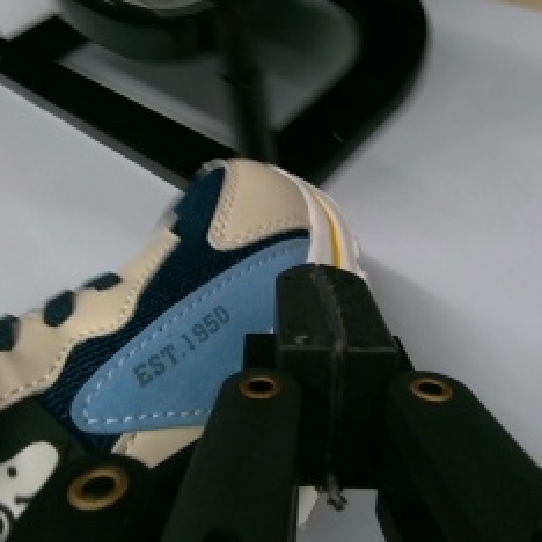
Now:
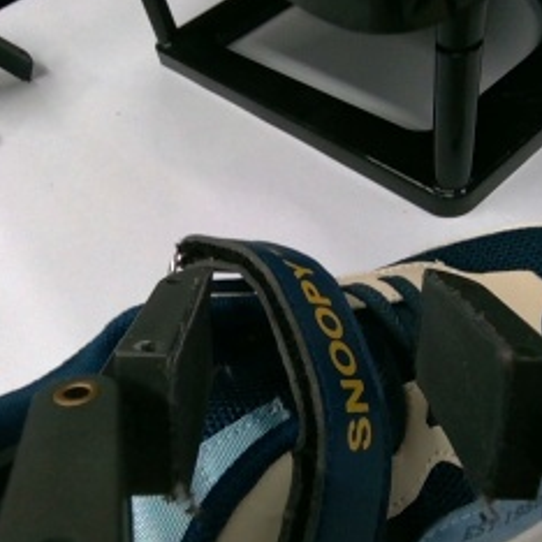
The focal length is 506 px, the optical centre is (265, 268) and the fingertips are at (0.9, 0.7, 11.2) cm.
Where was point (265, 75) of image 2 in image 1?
[95, 92]
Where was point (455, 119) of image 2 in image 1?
[251, 144]
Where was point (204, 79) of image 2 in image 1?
[32, 95]
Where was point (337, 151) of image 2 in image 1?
[161, 170]
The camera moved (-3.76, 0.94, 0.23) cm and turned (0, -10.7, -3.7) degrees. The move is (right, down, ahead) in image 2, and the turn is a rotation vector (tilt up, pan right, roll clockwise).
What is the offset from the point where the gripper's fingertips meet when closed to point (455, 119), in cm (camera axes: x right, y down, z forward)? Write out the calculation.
In image 1: (251, 144)
Lens distortion: small
Corrected for the turn = (251, 144) rotated by (0, 10.7, 3.7) degrees = (354, 145)
Disparity in x = 354 - 455 = -101 px
Pixels from centre = 354 - 265 = 89 px
Depth = (focal length · move right - pixels from centre · move ahead) / disparity = (506 · (-3.76) - 89 · 0.23) / (-101) = (-1902.56 - 20.47) / (-101) = -1923.03 / (-101) = 19.0 cm
Right of the camera = (x - centre x) · depth / focal length = (455 - 265) · 19.0 / 506 = 7.1 cm
Down from the camera = (y - centre y) · depth / focal length = (119 - 268) · 19.0 / 506 = -5.6 cm
From the fingertips = (right, down, depth) - fingertips = (7.1, -5.6, 19.0) - (0.9, 0.7, 11.2) = (6.2, -6.3, 7.8) cm
Between the fingers? no
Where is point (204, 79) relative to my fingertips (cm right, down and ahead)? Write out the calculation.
In image 1: (32, 95)
Lens distortion: small
Corrected for the turn = (32, 95) rotated by (0, 10.7, 3.7) degrees = (149, 95)
Disparity in x = 149 - 204 = -55 px
Pixels from centre = 149 - 265 = -116 px
Depth = (focal length · move right - pixels from centre · move ahead) / disparity = (506 · (-3.76) - (-116) · 0.23) / (-55) = (-1902.56 - (-26.68)) / (-55) = -1875.88 / (-55) = 34.1 cm
Right of the camera = (x - centre x) · depth / focal length = (204 - 265) · 34.1 / 506 = -4.1 cm
Down from the camera = (y - centre y) · depth / focal length = (79 - 268) · 34.1 / 506 = -12.7 cm
From the fingertips = (right, down, depth) - fingertips = (-4.1, -12.7, 34.1) - (0.9, 0.7, 11.2) = (-5.0, -13.4, 22.9) cm
Between the fingers? no
